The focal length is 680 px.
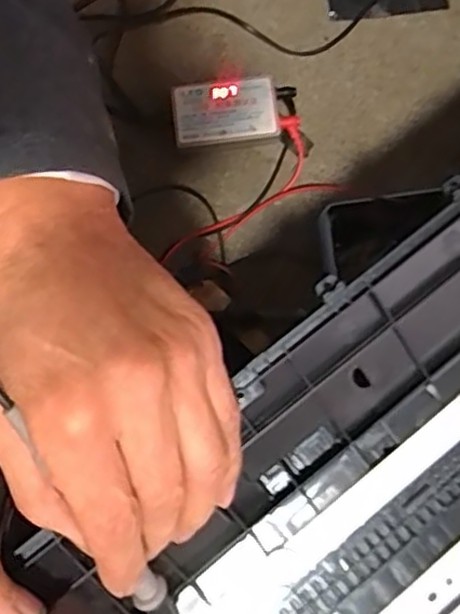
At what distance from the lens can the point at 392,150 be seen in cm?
63.1

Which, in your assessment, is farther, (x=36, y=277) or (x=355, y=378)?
(x=355, y=378)

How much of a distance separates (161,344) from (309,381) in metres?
0.09

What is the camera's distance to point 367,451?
12.88 inches

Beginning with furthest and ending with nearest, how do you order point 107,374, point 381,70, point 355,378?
point 381,70, point 355,378, point 107,374

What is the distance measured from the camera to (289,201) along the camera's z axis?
62.8 centimetres

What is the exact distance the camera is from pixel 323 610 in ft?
1.05

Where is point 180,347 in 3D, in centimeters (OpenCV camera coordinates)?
(-1.8, 1.3, 24.8)

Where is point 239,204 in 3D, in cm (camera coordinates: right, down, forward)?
(0.9, -9.8, 62.7)

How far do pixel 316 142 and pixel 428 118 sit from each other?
0.11 metres

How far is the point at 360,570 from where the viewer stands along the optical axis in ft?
1.06

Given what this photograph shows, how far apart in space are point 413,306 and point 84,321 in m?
0.15

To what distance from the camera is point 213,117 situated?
0.59 metres

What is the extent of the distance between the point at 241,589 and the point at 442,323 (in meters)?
0.15

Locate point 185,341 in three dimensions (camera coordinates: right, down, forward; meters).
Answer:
(-0.016, 0.011, 0.251)

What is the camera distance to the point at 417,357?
0.32 meters

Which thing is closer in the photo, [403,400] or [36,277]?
[36,277]

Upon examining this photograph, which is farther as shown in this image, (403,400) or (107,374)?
(403,400)

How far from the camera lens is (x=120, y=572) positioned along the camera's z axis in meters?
0.26

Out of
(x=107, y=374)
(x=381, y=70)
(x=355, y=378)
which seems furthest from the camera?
(x=381, y=70)

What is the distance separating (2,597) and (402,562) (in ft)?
0.56

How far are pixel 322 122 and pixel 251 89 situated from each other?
8.2 cm

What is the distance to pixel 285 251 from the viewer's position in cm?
61.3
